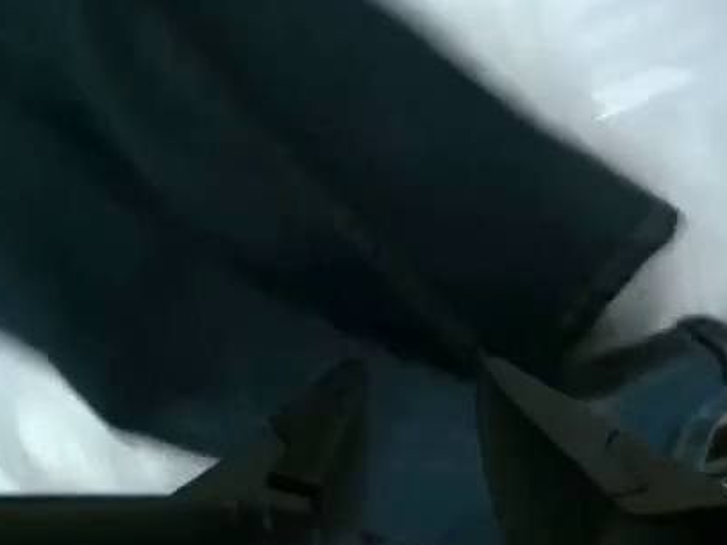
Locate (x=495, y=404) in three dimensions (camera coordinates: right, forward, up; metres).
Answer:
(0.020, 0.088, -0.020)

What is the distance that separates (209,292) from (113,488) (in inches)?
5.00

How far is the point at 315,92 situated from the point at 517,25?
0.077m

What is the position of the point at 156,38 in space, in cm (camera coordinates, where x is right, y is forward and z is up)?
(-7.0, 19.7, 7.9)

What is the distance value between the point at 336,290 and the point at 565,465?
0.564ft

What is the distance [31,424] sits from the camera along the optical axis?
266 millimetres

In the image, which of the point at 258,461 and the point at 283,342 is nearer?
the point at 258,461

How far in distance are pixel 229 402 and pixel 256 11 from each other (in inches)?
5.81

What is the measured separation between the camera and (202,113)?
0.209 m

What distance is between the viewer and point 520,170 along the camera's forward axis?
0.748 feet

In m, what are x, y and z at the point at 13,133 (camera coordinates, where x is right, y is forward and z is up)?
(-0.128, 0.210, 0.051)

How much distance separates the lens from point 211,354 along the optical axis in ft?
0.764

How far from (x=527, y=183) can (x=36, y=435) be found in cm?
24.9

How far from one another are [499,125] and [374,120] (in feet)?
0.158

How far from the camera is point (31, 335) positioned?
0.236 meters

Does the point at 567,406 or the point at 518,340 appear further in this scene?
the point at 518,340

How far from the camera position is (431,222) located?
230mm

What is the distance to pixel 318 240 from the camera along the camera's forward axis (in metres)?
0.229

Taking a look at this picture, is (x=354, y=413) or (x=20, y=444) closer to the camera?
(x=354, y=413)

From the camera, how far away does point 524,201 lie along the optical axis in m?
0.231

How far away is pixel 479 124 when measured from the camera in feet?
0.726
